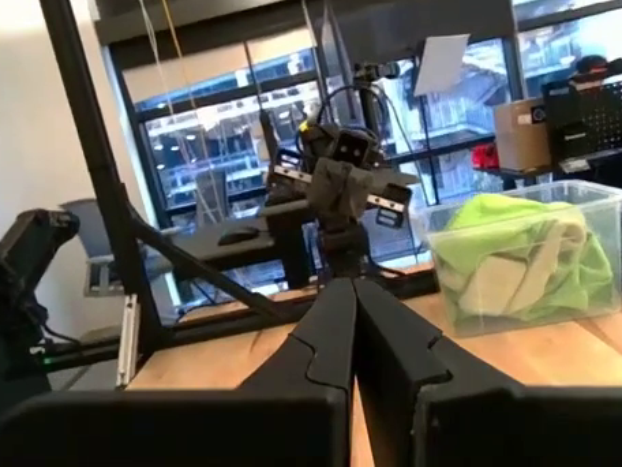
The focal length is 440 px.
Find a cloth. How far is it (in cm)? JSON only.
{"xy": [520, 257], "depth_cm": 55.1}
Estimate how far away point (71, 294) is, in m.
3.46
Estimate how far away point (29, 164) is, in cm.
298.3
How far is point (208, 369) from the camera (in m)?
0.67
